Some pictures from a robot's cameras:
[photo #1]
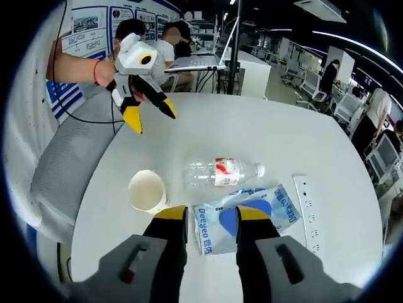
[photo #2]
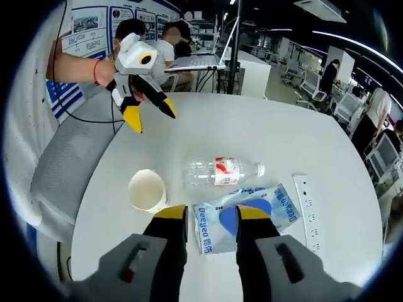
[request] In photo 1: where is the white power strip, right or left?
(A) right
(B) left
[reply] A
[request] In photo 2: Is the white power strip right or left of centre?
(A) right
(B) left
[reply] A
